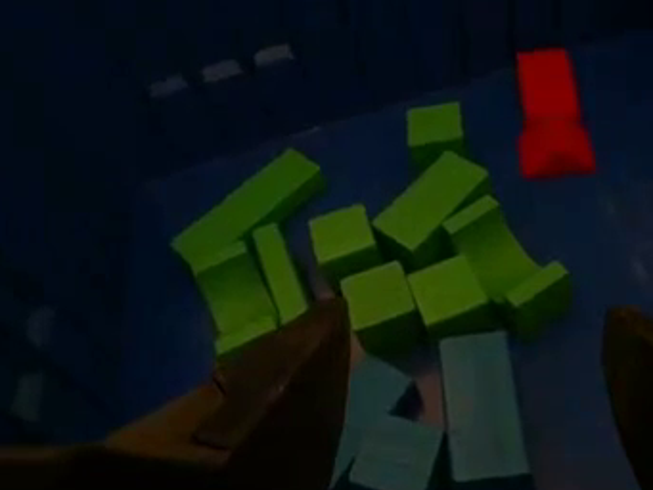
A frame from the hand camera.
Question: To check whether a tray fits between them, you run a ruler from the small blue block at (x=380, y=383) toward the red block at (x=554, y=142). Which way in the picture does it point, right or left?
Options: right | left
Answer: right

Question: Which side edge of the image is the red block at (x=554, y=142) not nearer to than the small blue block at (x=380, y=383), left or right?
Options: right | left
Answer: left

